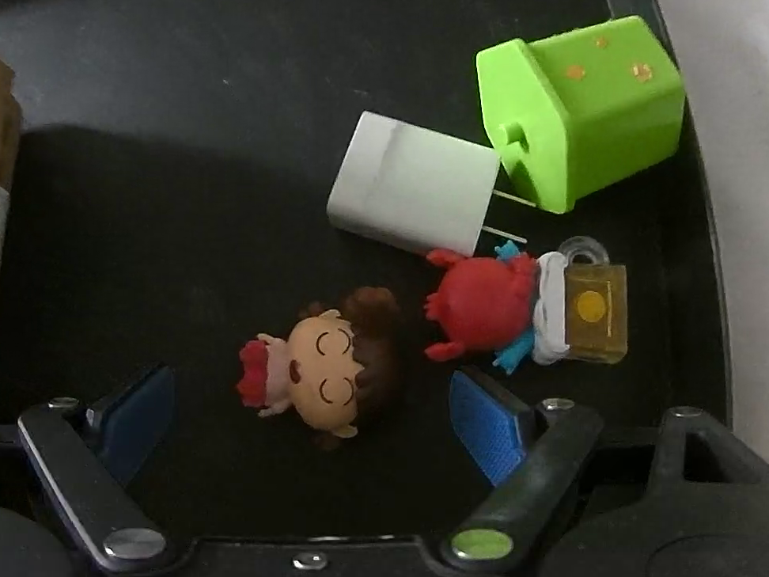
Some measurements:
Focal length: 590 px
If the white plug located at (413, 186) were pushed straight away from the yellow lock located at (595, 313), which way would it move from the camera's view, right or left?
left
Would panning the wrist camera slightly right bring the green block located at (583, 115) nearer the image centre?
yes
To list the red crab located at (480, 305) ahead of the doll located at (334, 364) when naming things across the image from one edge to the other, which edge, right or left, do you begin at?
right
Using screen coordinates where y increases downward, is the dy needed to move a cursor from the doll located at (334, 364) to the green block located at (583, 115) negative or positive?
negative
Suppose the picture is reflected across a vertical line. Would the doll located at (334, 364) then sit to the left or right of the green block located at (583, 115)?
right
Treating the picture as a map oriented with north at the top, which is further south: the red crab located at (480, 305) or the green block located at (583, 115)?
the red crab
